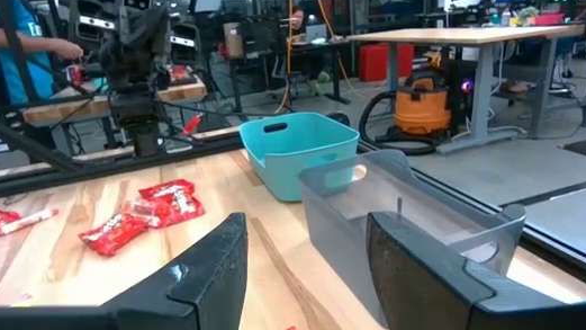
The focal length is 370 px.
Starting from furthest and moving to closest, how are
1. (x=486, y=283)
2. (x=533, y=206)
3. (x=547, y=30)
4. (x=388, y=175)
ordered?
1. (x=547, y=30)
2. (x=533, y=206)
3. (x=388, y=175)
4. (x=486, y=283)

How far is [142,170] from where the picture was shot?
2.306ft

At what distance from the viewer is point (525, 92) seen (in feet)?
9.650

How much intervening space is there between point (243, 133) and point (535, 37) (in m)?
2.973

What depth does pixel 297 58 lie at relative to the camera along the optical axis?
417.8 cm

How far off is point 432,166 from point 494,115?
1014 mm

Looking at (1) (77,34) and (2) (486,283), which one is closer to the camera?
(2) (486,283)

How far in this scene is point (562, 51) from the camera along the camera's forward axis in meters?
2.930

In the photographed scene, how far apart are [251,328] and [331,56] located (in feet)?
14.046

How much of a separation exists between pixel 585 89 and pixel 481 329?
4.084 metres

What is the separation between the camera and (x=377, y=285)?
99 millimetres

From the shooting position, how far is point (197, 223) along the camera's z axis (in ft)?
1.597

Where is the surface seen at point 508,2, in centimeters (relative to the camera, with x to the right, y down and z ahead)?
(197.7, -148.4, 342.4)

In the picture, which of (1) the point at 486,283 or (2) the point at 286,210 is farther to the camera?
(2) the point at 286,210

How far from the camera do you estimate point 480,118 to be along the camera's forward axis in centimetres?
280.7

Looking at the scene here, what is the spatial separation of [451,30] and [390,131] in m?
0.934

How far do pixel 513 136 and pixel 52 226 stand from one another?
330.4cm

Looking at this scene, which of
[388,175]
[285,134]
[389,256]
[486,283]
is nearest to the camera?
[486,283]

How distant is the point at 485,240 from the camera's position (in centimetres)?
27.5

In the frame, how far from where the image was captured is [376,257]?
99 millimetres

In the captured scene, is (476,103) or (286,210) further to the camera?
(476,103)

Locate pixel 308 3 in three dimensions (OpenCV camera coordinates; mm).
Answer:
(166, -1743, 4006)

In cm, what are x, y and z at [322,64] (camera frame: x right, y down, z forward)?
(33.6, -116.9, 432.8)
